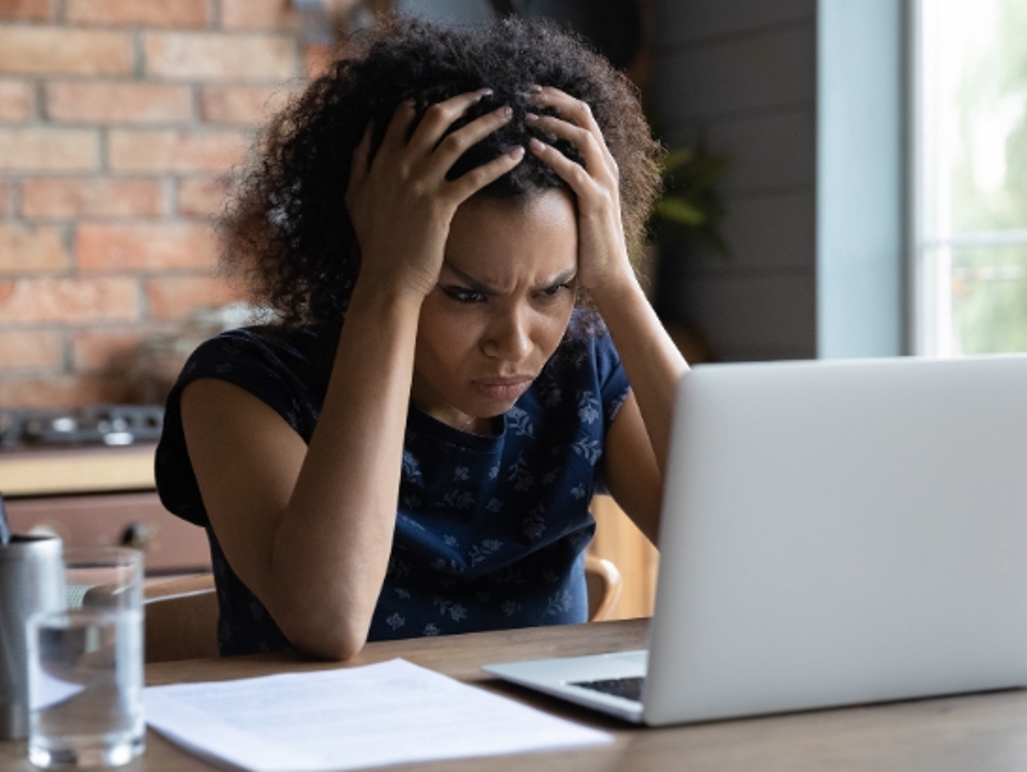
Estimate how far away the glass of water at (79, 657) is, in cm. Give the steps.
Opposite edges: (90, 549), (89, 768)
Physical span: about 11.8 cm
Apparent span = sqrt((90 - 89)^2 + (768 - 549)^2) = 219 px
Focal length: about 1580 px
Depth = focal length * physical span / apparent span = 1580 * 11.8 / 219 = 85.1 cm
